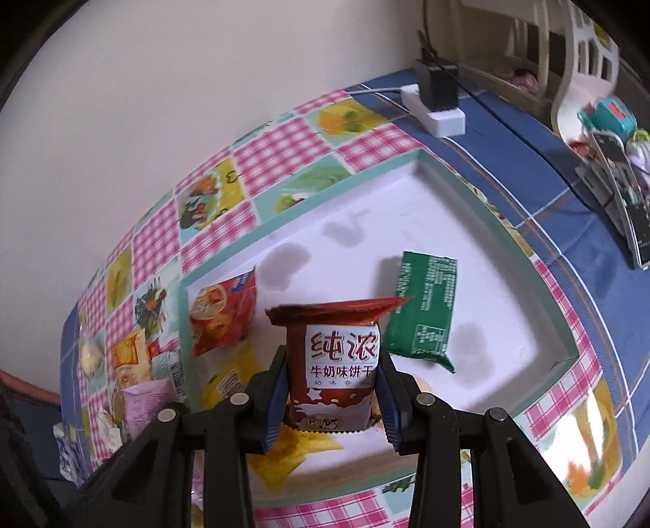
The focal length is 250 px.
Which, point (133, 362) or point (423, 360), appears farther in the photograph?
point (133, 362)

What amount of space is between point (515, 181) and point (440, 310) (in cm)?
18.4

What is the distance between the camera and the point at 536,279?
0.440 feet

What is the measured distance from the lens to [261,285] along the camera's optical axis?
0.758ft

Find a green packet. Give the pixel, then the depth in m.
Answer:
[425,309], 0.152 m

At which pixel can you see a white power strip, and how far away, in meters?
(439, 114), 0.226 meters

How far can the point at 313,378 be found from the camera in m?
0.097

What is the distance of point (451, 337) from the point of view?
163mm

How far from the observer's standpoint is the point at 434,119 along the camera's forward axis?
0.226 meters

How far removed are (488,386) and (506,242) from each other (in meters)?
0.108

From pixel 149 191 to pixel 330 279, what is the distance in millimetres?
399

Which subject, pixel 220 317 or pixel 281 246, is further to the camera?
pixel 281 246

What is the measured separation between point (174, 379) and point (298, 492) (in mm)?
153

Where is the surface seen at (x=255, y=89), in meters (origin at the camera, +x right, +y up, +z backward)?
(-0.121, 0.320, -0.301)

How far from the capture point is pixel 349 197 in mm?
229

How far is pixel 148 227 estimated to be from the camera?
348 millimetres

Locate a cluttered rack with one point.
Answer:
[609,134]

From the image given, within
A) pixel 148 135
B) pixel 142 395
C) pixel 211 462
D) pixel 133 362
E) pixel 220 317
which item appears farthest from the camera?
pixel 148 135

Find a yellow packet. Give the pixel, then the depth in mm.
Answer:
(284,451), 135 mm

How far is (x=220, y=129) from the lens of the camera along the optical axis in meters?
0.332

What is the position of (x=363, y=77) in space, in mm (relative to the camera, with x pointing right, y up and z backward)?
(64, 389, -344)

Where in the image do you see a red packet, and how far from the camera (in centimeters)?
[222,317], 17.4 centimeters

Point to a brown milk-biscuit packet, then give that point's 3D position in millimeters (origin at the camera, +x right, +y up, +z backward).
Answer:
[337, 366], at (3, -32, -96)
